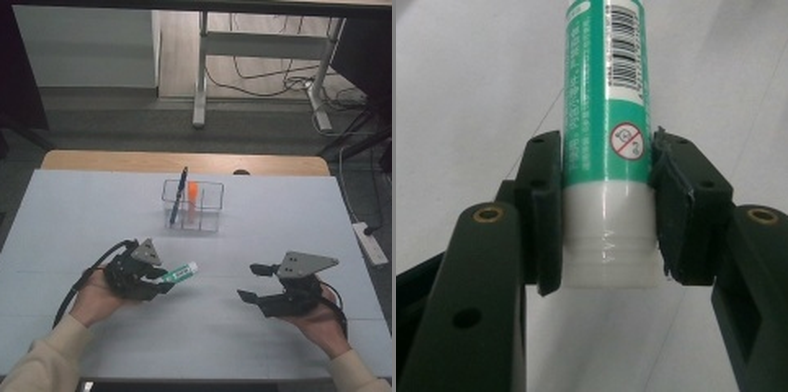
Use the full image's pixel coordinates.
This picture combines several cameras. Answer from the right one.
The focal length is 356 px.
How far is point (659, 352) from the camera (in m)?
0.143
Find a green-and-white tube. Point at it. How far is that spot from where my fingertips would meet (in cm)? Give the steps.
Where the fingertips would meet: at (597, 180), depth ≈ 10.8 cm
Green-and-white tube: at (604, 98), depth ≈ 8.6 cm
Ahead = object depth - fingertip depth = 8.6 - 10.8 = -2.2 cm
Right of the fingertips ≈ 0.1 cm
Down from the fingertips ≈ -1.9 cm
Straight-line distance = sqrt(ahead^2 + right^2 + down^2) = sqrt((-2.2)^2 + 0.1^2 + (-1.9)^2) = 2.9 cm
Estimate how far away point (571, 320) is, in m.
0.145
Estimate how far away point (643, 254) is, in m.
0.081
